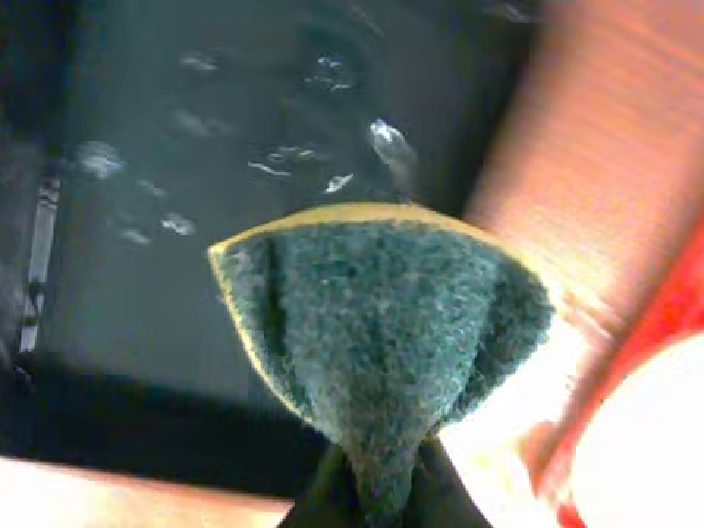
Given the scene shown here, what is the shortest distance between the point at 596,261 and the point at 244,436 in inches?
8.33

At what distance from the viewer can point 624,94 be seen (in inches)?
8.01

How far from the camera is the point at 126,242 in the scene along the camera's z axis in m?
0.22

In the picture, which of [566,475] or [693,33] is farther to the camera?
[566,475]

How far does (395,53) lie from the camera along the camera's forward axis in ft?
0.64

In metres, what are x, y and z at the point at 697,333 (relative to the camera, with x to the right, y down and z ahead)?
(0.195, 0.039, 0.252)

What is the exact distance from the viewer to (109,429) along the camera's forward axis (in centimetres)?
25.6

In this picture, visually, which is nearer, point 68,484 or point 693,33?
point 693,33

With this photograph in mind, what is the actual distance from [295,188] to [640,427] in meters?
0.25

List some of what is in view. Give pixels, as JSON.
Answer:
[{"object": "sponge", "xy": [382, 323]}]

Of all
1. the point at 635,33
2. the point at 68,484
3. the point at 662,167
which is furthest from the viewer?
the point at 68,484

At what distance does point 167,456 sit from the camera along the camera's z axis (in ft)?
0.84

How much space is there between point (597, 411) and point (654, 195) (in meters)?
0.13

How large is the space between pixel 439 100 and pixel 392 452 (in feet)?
0.55

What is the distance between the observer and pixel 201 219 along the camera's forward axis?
220 mm

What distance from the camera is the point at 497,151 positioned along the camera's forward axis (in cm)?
21.2

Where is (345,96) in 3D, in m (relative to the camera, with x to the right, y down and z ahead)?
(-0.002, -0.070, 0.200)

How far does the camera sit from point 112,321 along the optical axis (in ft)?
0.78
